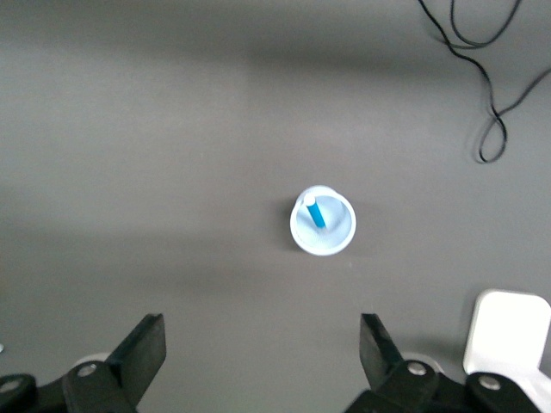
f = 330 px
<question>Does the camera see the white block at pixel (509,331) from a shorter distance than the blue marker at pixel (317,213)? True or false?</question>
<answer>false</answer>
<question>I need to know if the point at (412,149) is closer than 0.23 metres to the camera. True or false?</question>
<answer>false</answer>
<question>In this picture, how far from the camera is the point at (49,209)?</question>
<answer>57.1 centimetres</answer>
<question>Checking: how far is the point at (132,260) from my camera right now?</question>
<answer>58.1 centimetres</answer>
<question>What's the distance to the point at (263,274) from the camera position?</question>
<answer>57.7 centimetres</answer>
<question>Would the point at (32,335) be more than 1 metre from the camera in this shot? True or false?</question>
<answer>false</answer>
